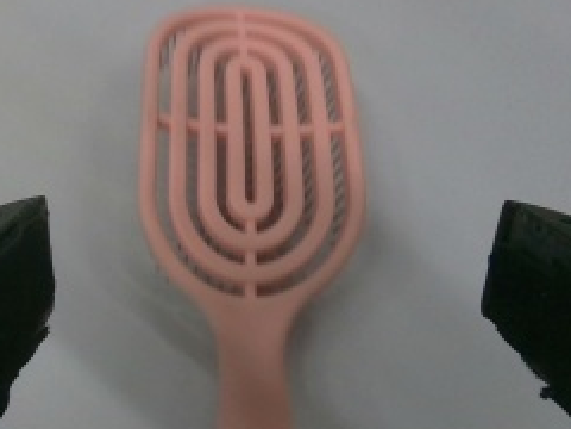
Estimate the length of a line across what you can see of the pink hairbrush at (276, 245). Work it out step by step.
Actual size ~ 6.2 cm
Opposite edges: (151, 245), (353, 245)
Size in the image = 353 - 151 = 202 px
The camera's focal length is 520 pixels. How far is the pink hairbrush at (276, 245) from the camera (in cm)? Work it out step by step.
Depth = focal length * actual size / size in the image = 520 * 6.2 / 202 = 16.0 cm
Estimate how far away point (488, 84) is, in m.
0.226
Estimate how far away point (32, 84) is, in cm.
20.9
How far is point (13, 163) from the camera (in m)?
0.196
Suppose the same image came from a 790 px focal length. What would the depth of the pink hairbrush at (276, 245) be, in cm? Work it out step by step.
Depth = focal length * actual size / size in the image = 790 * 6.2 / 202 = 24.2 cm
